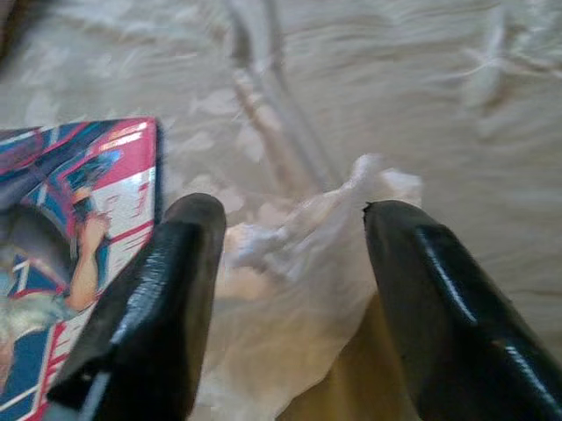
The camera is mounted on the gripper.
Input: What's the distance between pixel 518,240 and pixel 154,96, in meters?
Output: 0.295 meters
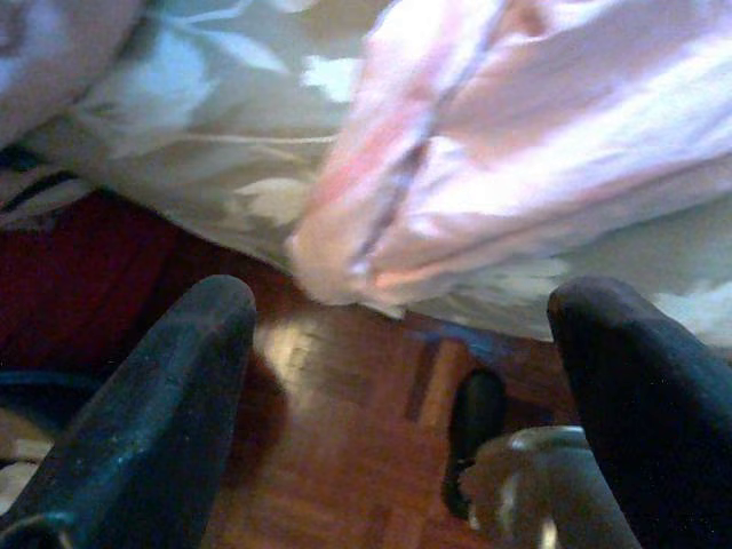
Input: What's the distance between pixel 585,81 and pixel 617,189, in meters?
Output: 0.048 meters
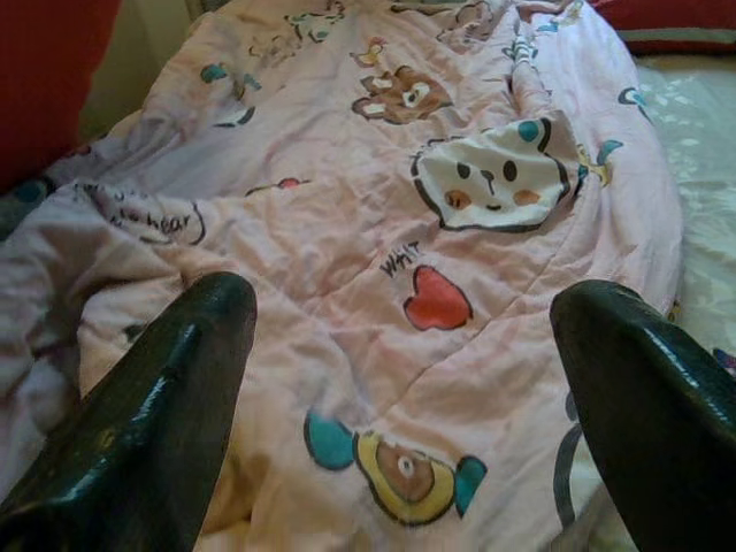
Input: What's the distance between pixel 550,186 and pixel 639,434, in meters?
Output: 0.552 meters
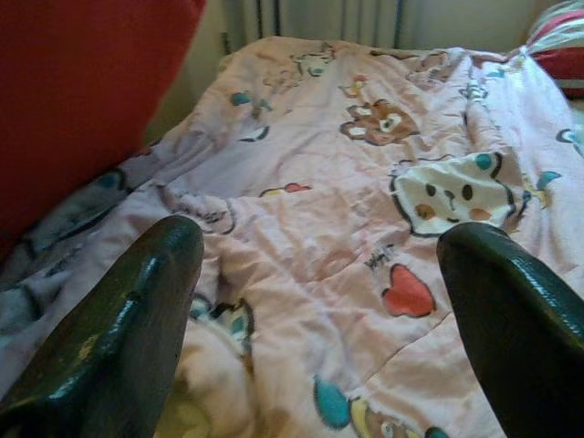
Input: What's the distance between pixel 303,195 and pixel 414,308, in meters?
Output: 0.243 meters
